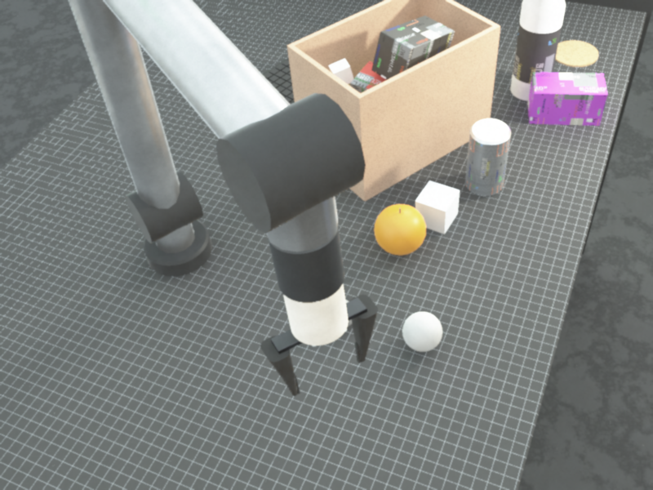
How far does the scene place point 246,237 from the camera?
121.8 cm

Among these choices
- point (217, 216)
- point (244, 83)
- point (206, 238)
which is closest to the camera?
point (244, 83)

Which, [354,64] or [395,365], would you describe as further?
[354,64]

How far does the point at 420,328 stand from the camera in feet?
3.274

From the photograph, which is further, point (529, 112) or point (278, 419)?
point (529, 112)

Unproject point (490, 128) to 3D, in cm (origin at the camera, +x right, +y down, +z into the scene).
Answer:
(27.0, -19.1, 117.2)

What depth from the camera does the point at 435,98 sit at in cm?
120.5

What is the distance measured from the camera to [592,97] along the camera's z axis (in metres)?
1.299

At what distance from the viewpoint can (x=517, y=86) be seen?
1.403m

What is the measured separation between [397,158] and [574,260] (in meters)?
0.340

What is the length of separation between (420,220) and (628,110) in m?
1.842

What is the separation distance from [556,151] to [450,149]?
0.192m

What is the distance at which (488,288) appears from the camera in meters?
1.104

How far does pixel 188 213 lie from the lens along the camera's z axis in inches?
43.49

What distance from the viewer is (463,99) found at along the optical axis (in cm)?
125.4

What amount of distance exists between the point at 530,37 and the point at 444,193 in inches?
14.77

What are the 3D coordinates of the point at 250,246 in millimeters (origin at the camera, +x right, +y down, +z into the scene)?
(-127, 2, 1203)

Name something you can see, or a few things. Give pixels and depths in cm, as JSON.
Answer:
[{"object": "coaster", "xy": [576, 54], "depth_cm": 149.6}, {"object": "cube", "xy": [342, 71], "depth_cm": 121.1}, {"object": "box", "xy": [566, 99], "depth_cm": 130.9}, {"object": "can", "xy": [487, 157], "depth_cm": 117.1}]
